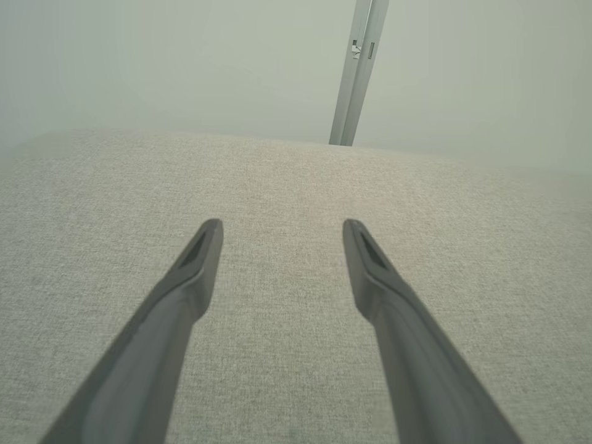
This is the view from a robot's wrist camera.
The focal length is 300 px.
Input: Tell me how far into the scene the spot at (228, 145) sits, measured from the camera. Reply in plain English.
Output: The spot at (228, 145) sits 15.8in from the camera.
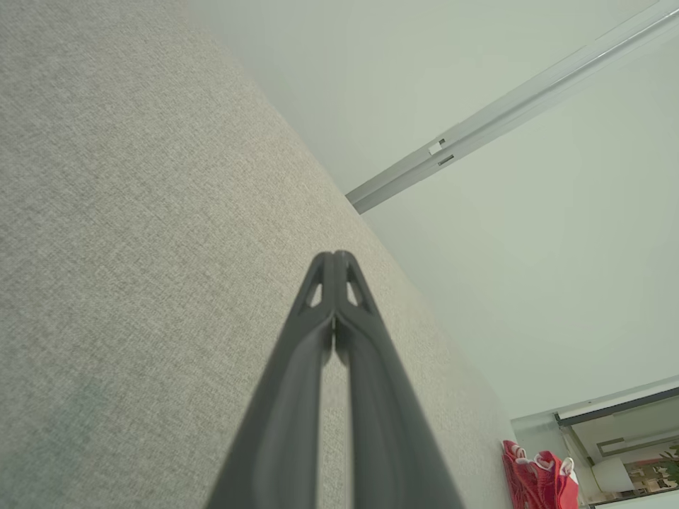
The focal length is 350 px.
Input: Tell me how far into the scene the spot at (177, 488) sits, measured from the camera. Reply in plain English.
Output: The spot at (177, 488) sits 5.5in from the camera.
